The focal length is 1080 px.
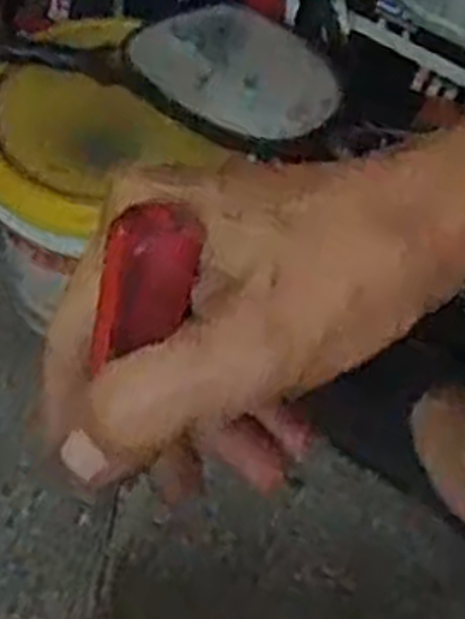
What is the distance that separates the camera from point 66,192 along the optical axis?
621 millimetres

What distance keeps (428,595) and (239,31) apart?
0.351 metres

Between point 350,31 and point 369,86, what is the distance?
39 mm

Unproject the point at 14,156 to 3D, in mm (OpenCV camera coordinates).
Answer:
(-128, -89, 623)

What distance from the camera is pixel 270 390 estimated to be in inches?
9.88

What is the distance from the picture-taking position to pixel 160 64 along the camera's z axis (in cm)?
61.7

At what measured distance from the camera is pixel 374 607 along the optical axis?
2.159 ft

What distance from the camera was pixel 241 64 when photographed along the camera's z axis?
0.618m

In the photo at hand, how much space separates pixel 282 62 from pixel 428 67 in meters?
0.119

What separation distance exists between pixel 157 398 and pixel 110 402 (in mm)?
11

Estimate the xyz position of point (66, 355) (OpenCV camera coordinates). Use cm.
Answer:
(-4.3, 1.2, 28.2)

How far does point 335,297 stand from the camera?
250 mm

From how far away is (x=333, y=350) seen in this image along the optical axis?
25.1 centimetres

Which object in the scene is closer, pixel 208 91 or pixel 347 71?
pixel 208 91

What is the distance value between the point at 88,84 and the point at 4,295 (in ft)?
0.594

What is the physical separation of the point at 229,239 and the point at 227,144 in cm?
37.0

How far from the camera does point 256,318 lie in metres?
0.248

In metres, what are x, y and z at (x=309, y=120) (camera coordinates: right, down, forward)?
(0.044, -0.107, 0.609)

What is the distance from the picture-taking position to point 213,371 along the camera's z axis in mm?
248
